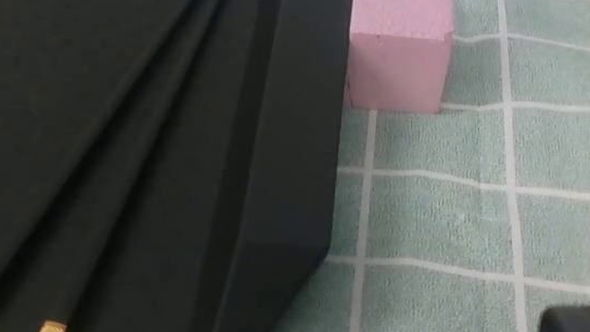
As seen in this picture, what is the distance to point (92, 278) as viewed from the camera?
0.297 m

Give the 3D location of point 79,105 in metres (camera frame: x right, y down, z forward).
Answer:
(-0.079, -0.022, 0.355)

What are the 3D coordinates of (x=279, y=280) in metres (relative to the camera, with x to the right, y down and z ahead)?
(-0.004, 0.032, 0.273)

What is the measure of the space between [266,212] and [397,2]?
11.7 centimetres

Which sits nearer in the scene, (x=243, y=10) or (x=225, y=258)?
(x=225, y=258)

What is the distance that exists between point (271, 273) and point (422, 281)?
5.8cm

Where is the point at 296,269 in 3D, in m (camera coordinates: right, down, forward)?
(0.000, 0.029, 0.276)

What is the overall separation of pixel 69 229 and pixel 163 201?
0.032 metres

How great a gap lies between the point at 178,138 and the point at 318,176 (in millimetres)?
67

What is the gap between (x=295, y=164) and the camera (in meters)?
0.304

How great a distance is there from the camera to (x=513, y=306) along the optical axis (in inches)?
11.91

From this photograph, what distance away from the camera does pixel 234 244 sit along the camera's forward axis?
285 mm

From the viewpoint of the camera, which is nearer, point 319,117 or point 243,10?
point 319,117

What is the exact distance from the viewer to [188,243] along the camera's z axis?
30.9 cm

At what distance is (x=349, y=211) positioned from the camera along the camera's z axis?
0.329 meters

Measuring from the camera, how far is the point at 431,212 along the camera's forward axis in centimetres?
33.1

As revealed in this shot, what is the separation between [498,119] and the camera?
14.50 inches

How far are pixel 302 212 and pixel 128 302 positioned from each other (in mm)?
58

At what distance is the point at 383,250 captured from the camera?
12.50 inches

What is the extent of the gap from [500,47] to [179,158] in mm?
148
